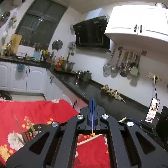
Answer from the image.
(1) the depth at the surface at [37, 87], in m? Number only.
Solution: 1.569
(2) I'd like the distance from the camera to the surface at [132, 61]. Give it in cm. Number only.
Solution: 86.6
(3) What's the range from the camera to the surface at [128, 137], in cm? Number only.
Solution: 4.9
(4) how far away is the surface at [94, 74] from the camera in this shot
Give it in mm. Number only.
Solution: 1339
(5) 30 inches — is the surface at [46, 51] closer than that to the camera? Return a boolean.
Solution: False
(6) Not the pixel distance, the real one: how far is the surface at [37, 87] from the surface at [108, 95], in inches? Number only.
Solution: 58.8
